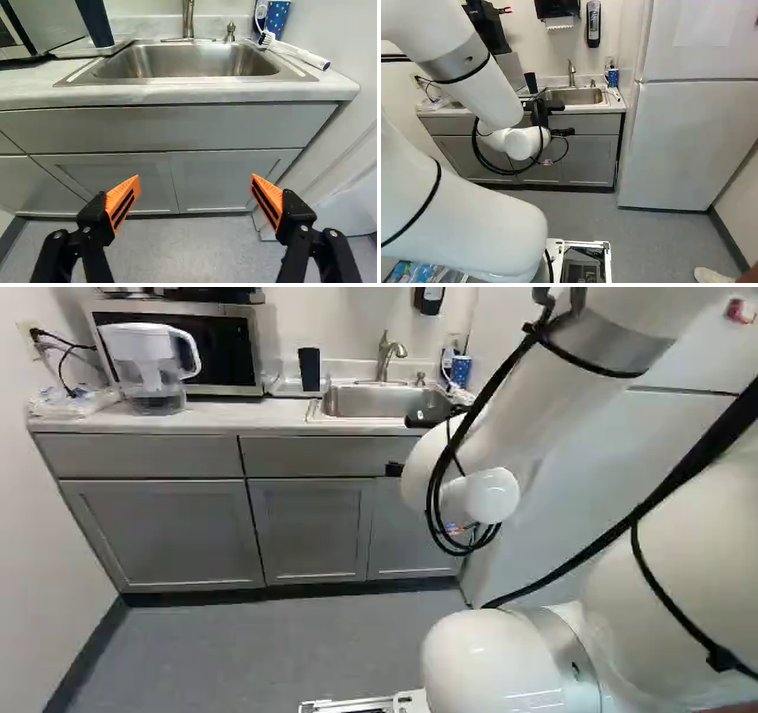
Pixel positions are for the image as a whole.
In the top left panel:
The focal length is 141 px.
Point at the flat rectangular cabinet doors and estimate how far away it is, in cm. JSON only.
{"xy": [218, 177], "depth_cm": 57.2}
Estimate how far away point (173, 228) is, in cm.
89.6
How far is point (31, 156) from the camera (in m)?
0.45
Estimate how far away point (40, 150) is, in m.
0.43
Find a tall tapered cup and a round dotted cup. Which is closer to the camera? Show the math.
Tall tapered cup: at (95, 24), depth ≈ 46.5 cm
Round dotted cup: at (277, 17), depth ≈ 55.5 cm
Depths: 46.5 < 55.5
Closer to the camera: tall tapered cup
